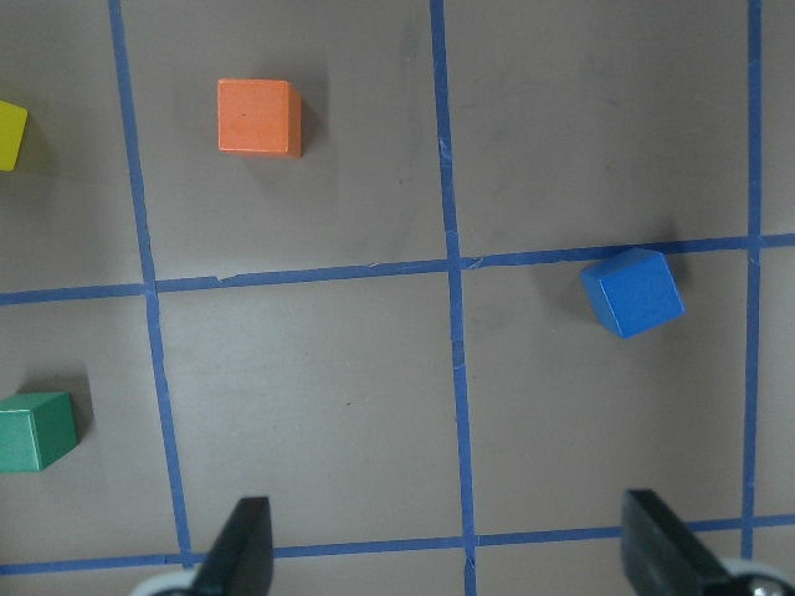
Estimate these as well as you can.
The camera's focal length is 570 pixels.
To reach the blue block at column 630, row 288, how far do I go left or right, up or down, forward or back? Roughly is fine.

6 inches right, 2 inches up and 10 inches forward

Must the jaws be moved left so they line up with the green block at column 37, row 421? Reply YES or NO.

YES

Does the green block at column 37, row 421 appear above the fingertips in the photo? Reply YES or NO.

YES

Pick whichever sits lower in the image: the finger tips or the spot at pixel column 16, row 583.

the spot at pixel column 16, row 583

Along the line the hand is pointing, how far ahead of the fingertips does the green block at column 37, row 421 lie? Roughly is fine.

11 inches

